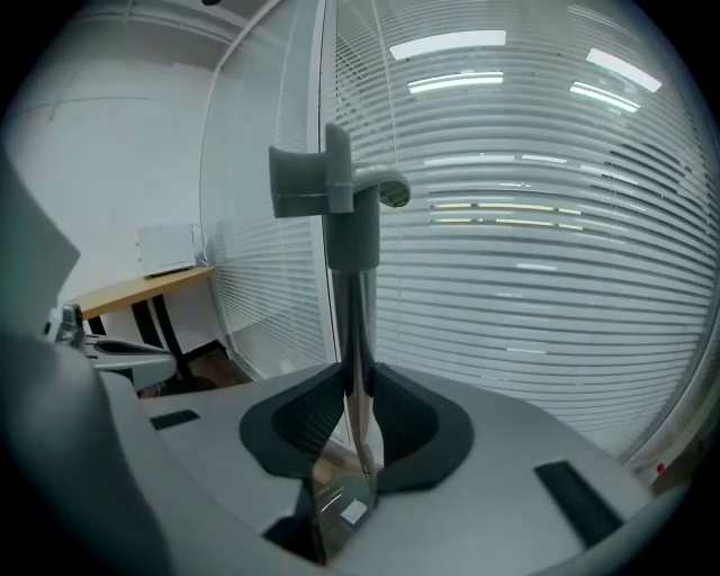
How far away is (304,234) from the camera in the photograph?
0.393m

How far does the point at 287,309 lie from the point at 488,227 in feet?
1.748

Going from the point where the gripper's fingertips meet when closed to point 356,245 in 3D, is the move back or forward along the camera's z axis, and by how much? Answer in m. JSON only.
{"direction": "back", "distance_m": 0.031}

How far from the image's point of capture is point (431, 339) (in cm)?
29.2

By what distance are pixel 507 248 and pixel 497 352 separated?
17.5 centimetres

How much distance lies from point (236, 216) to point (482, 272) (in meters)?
0.784

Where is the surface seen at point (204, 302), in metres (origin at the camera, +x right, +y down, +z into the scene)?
(-1.001, 0.105, 0.852)

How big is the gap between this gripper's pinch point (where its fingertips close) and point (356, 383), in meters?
0.014

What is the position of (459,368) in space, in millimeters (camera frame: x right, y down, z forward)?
(184, 156, 274)

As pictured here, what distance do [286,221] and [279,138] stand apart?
0.250m

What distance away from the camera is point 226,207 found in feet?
1.909

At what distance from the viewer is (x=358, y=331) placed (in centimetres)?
8.6

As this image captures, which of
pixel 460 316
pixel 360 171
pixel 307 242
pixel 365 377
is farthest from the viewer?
pixel 307 242

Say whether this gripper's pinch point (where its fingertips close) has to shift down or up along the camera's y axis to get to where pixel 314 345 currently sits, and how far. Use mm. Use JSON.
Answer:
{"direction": "down", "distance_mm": 124}

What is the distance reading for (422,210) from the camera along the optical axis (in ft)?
0.824

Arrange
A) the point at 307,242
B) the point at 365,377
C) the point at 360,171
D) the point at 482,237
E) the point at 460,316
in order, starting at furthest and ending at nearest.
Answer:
the point at 307,242 → the point at 460,316 → the point at 482,237 → the point at 365,377 → the point at 360,171

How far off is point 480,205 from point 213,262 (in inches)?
46.19

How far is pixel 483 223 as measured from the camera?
0.211 meters

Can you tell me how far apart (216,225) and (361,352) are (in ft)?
3.242

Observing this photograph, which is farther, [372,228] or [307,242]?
[307,242]

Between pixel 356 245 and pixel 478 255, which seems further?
pixel 478 255

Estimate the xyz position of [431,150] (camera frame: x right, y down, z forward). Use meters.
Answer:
(0.111, -0.216, 0.217)

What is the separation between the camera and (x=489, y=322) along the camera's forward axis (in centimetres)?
23.5

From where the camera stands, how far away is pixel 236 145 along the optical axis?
47.4cm

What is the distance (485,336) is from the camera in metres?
0.242

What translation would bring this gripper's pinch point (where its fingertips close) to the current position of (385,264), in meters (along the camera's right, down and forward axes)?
(0.050, -0.091, 0.198)
